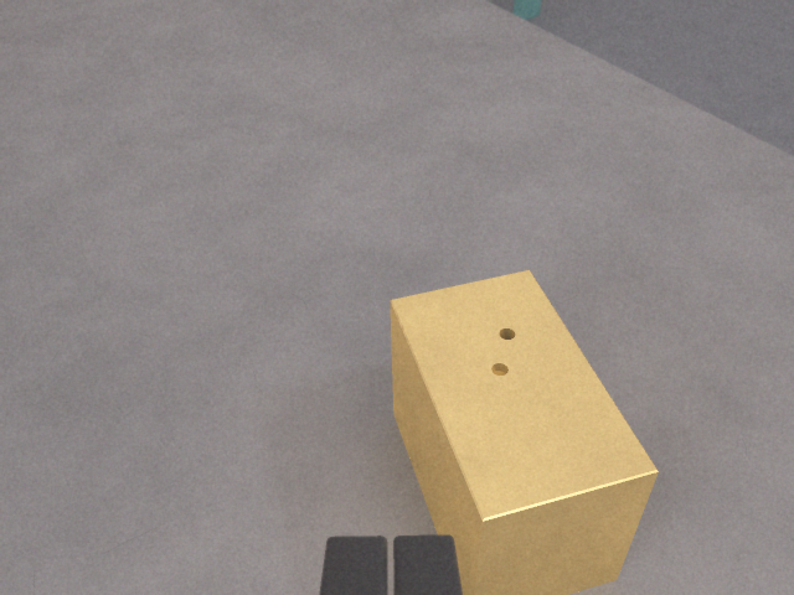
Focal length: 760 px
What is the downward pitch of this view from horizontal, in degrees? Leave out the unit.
44

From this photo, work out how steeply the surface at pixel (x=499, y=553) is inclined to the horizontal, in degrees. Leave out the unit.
90

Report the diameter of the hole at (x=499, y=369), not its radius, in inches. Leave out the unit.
0.2

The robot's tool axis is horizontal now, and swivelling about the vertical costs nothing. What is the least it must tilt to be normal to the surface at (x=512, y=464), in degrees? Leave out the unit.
90

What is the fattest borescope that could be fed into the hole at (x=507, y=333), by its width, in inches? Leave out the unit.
0.2

